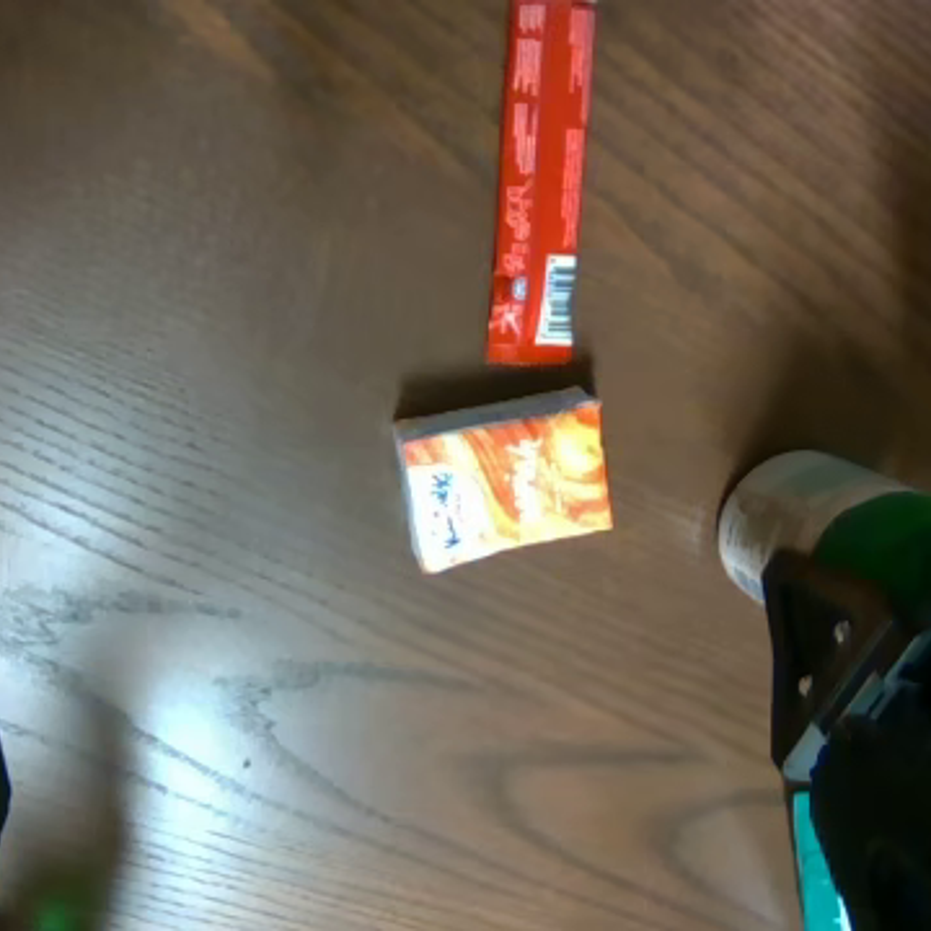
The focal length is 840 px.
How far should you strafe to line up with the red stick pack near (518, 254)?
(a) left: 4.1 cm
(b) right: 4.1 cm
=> b
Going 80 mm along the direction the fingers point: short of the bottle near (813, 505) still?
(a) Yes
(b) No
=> a
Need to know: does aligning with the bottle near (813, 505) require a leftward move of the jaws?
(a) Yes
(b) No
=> b
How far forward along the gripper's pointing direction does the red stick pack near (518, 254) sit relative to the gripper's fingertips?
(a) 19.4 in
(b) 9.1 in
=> b
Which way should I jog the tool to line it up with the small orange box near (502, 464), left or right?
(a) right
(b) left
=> a
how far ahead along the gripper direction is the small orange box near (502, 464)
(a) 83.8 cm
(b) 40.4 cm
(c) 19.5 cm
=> c
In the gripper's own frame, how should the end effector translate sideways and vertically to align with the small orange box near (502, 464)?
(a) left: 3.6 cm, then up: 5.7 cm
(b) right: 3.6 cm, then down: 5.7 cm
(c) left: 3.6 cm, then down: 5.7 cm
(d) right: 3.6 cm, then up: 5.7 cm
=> b
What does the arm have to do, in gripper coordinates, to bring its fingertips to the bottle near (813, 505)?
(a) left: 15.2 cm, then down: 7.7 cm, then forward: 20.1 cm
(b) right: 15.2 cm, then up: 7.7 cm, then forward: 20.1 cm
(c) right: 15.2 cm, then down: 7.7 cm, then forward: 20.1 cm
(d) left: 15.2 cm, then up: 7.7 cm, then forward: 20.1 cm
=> c
